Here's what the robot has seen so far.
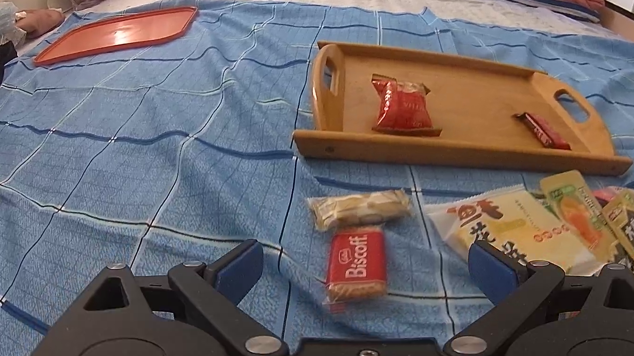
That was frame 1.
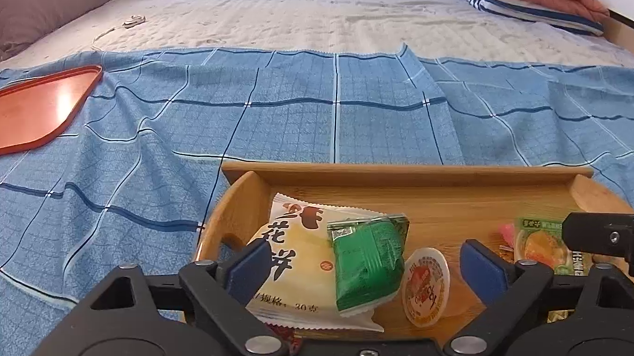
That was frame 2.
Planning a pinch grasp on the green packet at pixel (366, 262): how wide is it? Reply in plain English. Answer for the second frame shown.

Around 3.7 cm across.

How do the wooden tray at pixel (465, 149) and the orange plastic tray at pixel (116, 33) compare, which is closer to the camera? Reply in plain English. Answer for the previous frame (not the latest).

The wooden tray is closest.

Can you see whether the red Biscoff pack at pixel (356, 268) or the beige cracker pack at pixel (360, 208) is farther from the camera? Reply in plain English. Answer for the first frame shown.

Farther: the beige cracker pack

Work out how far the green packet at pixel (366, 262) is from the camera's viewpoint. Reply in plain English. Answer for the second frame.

Looks like 17.5 cm.

